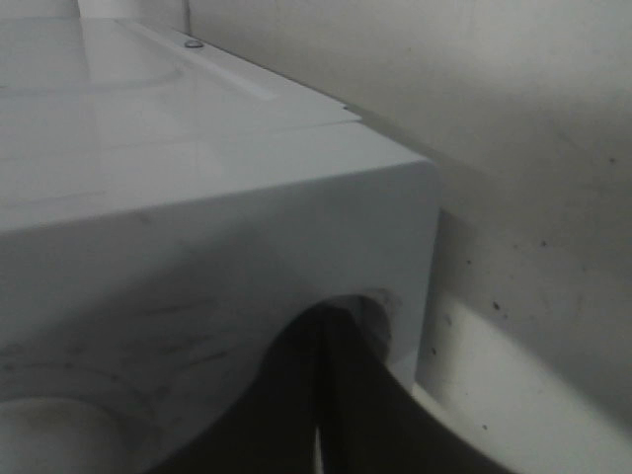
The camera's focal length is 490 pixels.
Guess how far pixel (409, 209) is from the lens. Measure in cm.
10.7 cm
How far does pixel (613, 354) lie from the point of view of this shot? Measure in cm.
10.1 cm
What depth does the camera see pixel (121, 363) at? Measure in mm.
86 mm
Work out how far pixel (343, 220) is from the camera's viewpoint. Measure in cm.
9.9 cm
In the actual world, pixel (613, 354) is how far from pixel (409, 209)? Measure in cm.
5.0 cm
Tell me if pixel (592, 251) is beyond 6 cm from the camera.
yes
